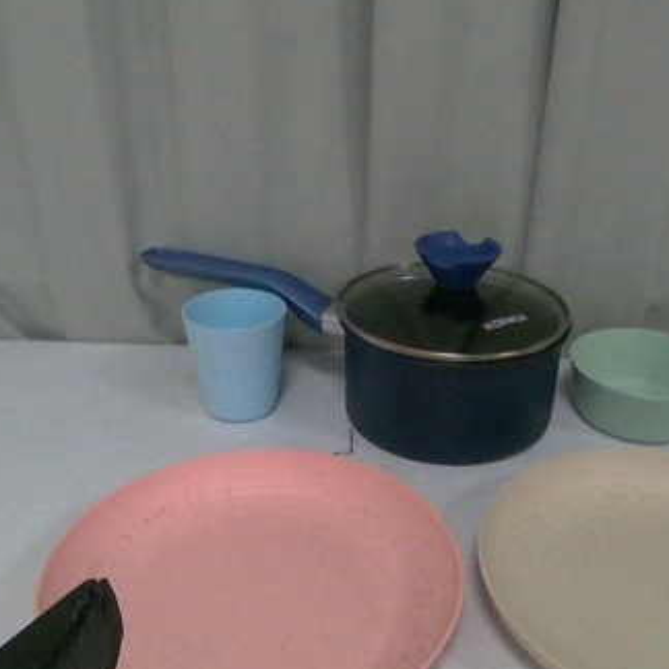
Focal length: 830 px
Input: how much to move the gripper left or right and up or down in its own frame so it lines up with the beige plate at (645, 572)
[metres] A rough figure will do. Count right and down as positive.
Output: (+0.16, +0.25)
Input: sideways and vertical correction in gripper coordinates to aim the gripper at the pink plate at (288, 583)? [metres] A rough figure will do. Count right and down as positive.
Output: (-0.05, +0.25)
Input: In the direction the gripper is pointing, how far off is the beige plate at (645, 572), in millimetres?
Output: 292
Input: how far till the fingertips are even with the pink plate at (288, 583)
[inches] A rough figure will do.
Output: 11
